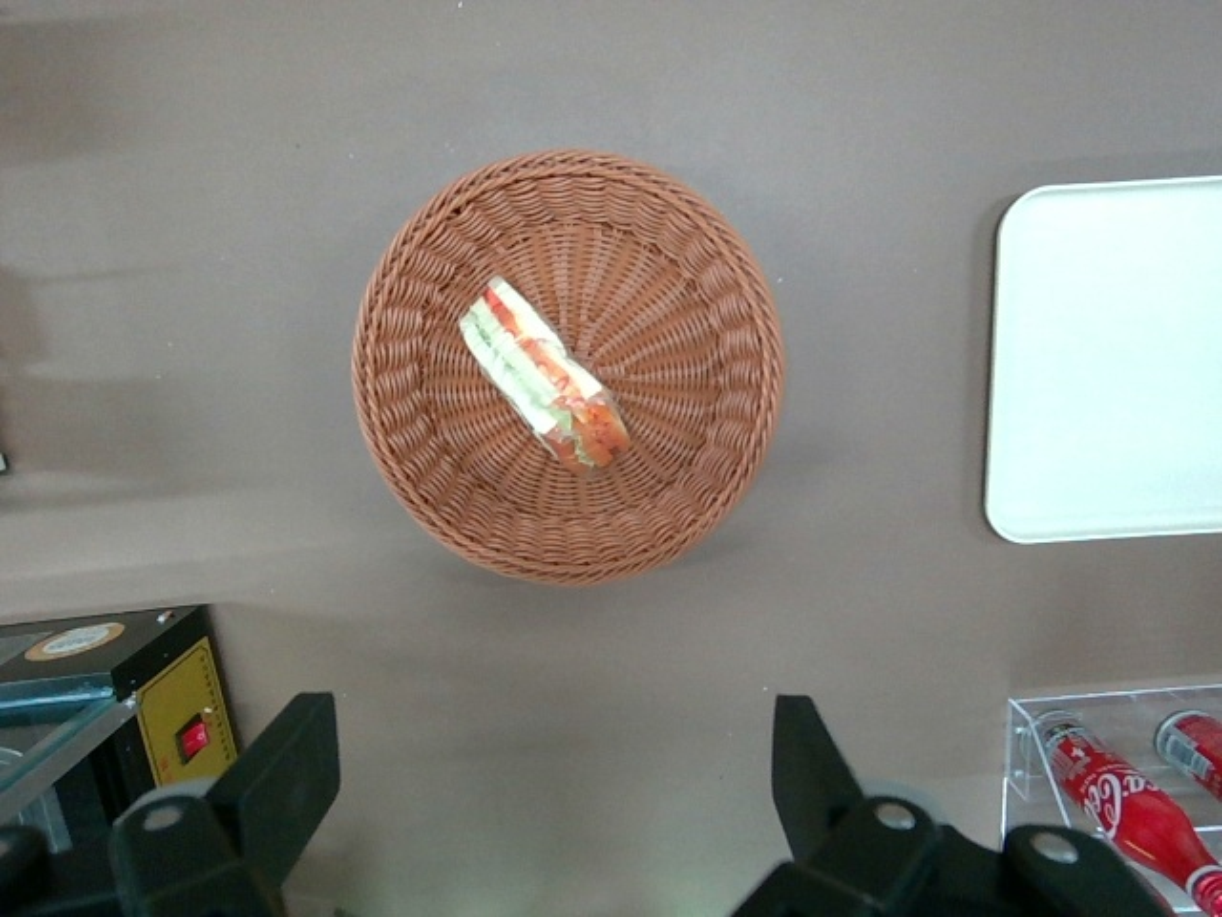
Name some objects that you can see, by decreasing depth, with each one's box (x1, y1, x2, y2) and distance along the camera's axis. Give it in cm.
1. clear plastic container: [1002, 684, 1222, 913]; 61.6 cm
2. white tray: [985, 178, 1222, 543]; 56.5 cm
3. round wicker basket: [353, 151, 783, 585]; 53.6 cm
4. red Coca-Cola bottle: [1033, 711, 1222, 917]; 51.2 cm
5. wrapped sandwich: [460, 277, 630, 474]; 50.1 cm
6. black and yellow machine: [0, 606, 239, 850]; 47.3 cm

